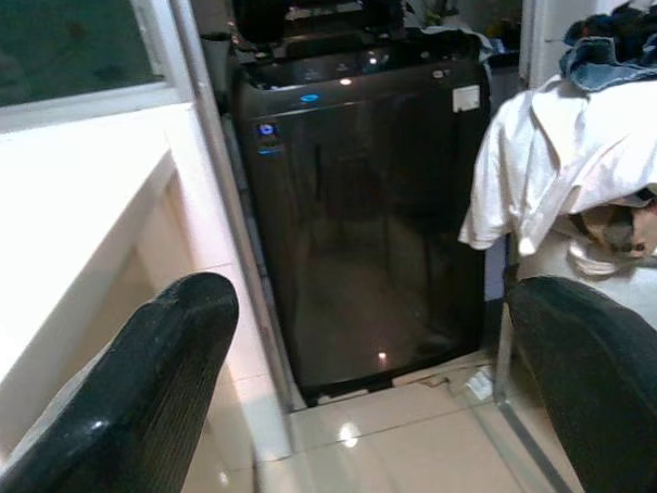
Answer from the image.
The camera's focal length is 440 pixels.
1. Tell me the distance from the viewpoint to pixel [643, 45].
Approx. 54.9 centimeters.
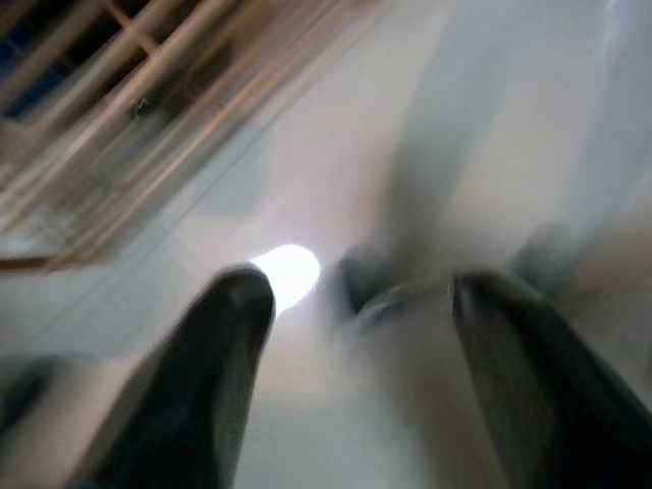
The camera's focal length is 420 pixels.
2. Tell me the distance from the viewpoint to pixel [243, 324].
Approx. 7.9 centimeters.
